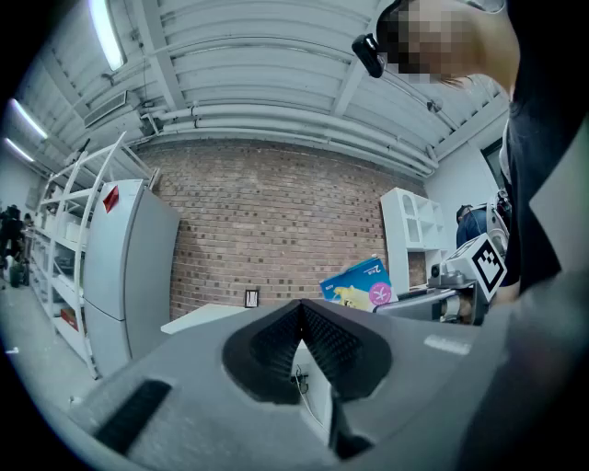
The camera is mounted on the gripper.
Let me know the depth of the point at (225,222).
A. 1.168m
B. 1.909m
A
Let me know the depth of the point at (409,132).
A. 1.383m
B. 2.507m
A
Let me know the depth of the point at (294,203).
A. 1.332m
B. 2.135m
A
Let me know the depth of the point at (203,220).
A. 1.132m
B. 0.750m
A
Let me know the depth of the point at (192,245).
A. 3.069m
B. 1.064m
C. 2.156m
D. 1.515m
B
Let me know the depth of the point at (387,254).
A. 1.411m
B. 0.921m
A
